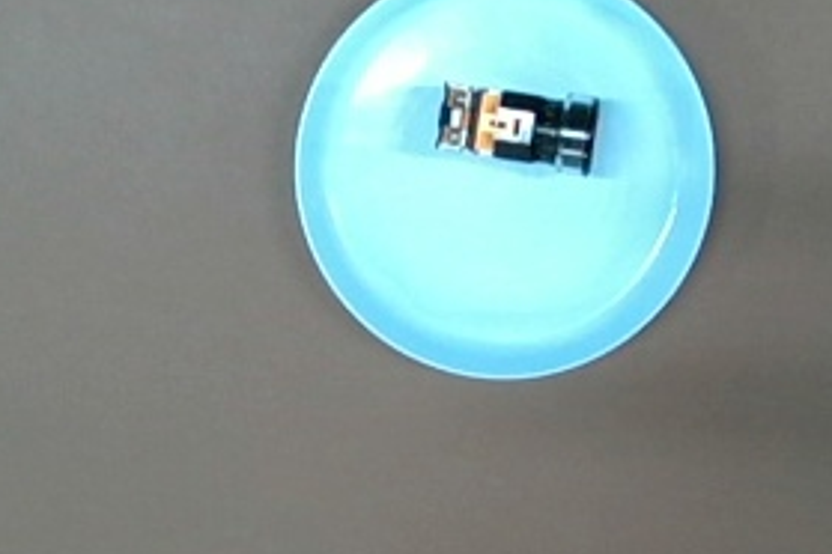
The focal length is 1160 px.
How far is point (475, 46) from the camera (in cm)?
51.3
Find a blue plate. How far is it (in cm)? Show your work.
Pixel: (487, 269)
Endpoints: (296, 168), (714, 168)
Size in pixels = 714 - 296 = 418 px
True size ~ 18.6 cm
Distance = focal length * true size / size in pixels = 1160 * 18.6 / 418 = 51.6 cm
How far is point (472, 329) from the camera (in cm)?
53.6
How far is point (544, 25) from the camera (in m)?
0.51
